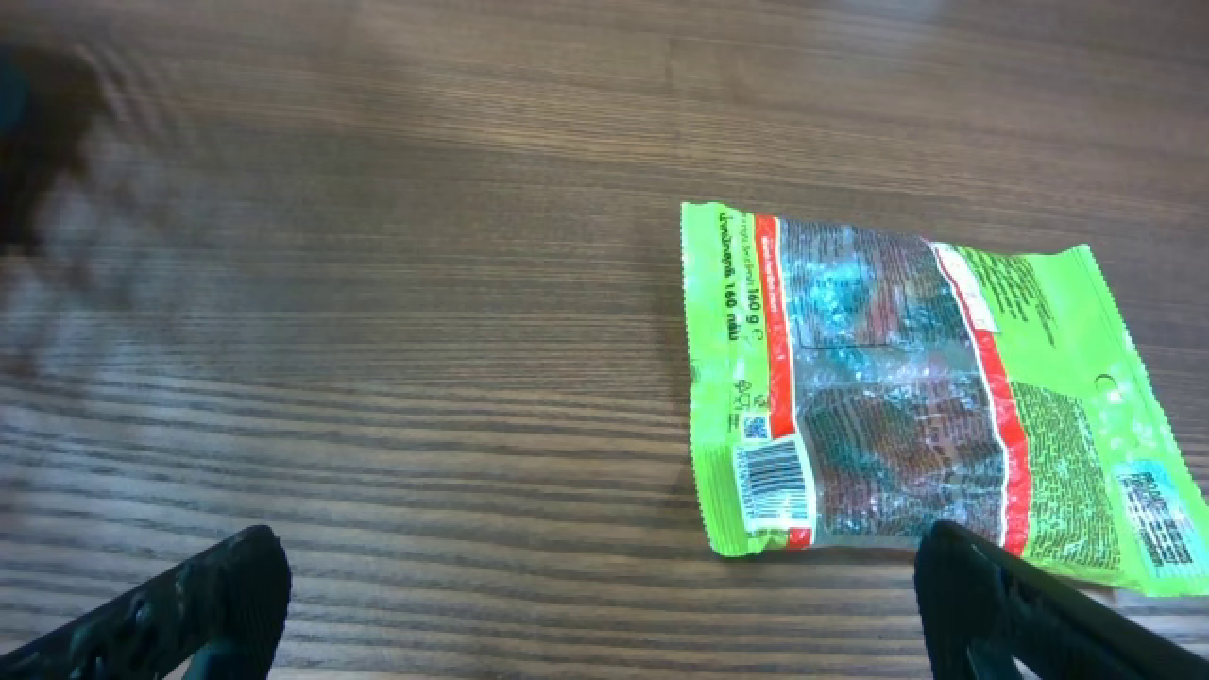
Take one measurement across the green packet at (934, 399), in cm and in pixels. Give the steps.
True size: about 17.6 cm
Opposite edges: (692, 377), (1164, 420)
Size in pixels = sqrt((1164 - 692)^2 + (420 - 377)^2) = 474 px
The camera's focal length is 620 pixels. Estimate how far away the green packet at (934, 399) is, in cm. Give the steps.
Depth = focal length * true size / size in pixels = 620 * 17.6 / 474 = 23.0 cm
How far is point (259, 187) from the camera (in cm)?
24.4
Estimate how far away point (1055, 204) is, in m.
0.319
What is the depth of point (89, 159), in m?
0.238
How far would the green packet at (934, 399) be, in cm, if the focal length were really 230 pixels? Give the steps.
Depth = focal length * true size / size in pixels = 230 * 17.6 / 474 = 8.5 cm
